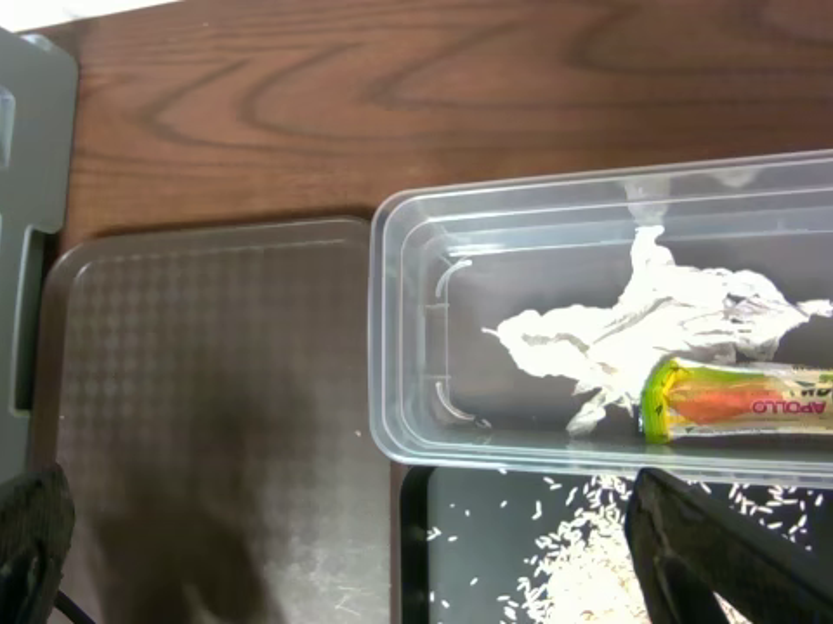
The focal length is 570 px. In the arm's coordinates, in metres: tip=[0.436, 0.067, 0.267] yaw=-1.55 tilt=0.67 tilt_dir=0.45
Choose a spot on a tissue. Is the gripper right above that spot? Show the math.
Tissue: at (703, 314)
Spot straight below the gripper: (462, 447)
Gap right in the picture ≈ 0.120 m
Gap up in the picture ≈ 0.067 m
Picture right, in the arm's axes = (cos(yaw), sin(yaw)) = (cos(-1.55), sin(-1.55)) = (0.021, -1.000)
Picture up, in the arm's axes = (-sin(yaw), cos(yaw)) = (1.000, 0.021)
Move = gap right × picture right + gap up × picture up = 0.120 × (0.021, -1.000) + 0.067 × (1.000, 0.021) = (0.070, -0.119) m
Goal = tip + move = (0.436, 0.067) + (0.070, -0.119) = (0.506, -0.052) m
Length of the move = √(0.070² + (-0.119)²) = 0.138 m
Lined up (within 0.02 m)? 0.138 ≥ 0.02, so no
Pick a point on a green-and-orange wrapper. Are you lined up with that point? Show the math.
Green-and-orange wrapper: at (707, 399)
Spot straight below the gripper: (462, 447)
Gap right in the picture ≈ 0.117 m
Gap up in the picture ≈ 0.022 m
Picture right, in the arm's axes = (cos(yaw), sin(yaw)) = (cos(-1.55), sin(-1.55)) = (0.021, -1.000)
Picture up, in the arm's axes = (-sin(yaw), cos(yaw)) = (1.000, 0.021)
Move = gap right × picture right + gap up × picture up = 0.117 × (0.021, -1.000) + 0.022 × (1.000, 0.021) = (0.024, -0.117) m
Goal = tip + move = (0.436, 0.067) + (0.024, -0.117) = (0.460, -0.050) m
Length of the move = √(0.024² + (-0.117)²) = 0.119 m
Lined up (within 0.02 m)? 0.119 ≥ 0.02, so no
